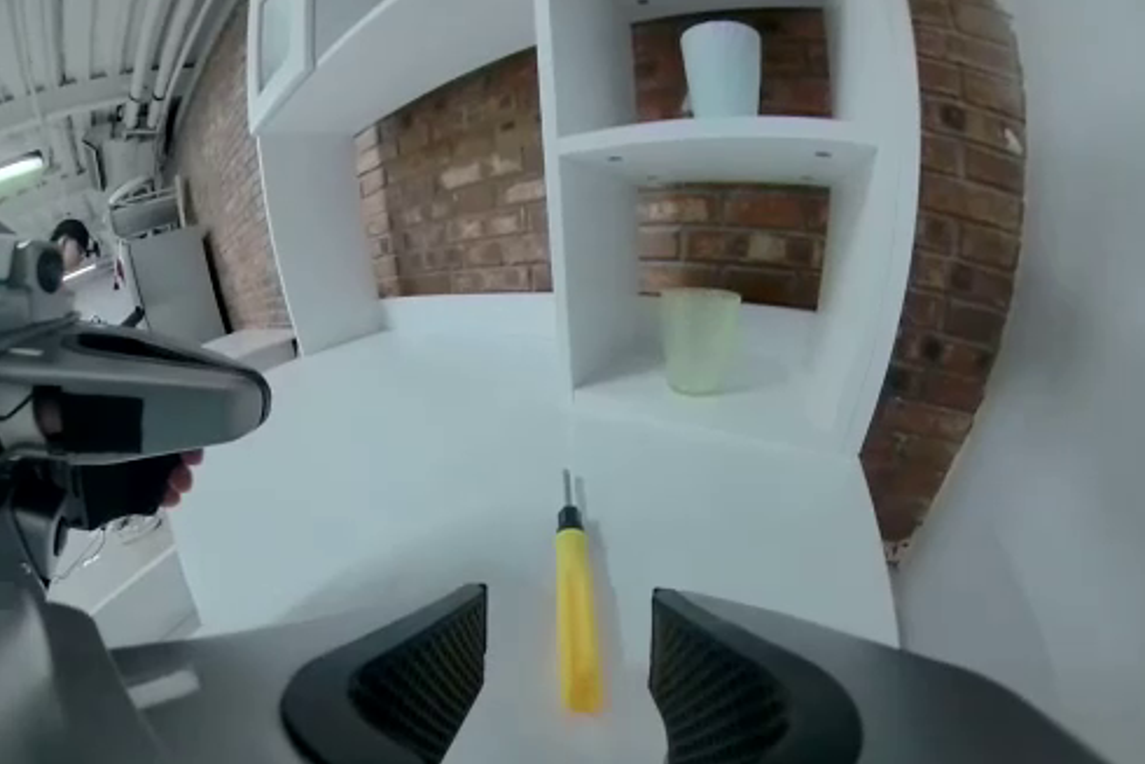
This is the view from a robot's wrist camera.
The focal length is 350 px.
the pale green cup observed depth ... 32.4 cm.
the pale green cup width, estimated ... 7.4 cm.
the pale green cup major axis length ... 10.7 cm.
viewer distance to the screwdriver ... 15.0 cm.
